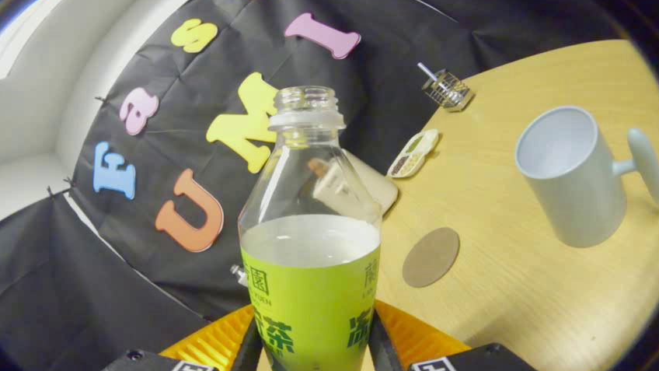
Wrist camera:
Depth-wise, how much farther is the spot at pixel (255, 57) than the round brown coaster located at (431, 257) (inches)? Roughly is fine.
About 21 inches further away.
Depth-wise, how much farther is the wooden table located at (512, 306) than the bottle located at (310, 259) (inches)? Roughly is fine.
About 2 inches further away.
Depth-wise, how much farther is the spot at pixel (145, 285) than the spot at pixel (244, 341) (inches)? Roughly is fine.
About 24 inches further away.
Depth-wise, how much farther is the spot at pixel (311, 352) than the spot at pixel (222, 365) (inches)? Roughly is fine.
About 1 inch further away.
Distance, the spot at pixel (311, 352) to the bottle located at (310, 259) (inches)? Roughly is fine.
Roughly 2 inches in a straight line.
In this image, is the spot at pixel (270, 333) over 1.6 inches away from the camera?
yes
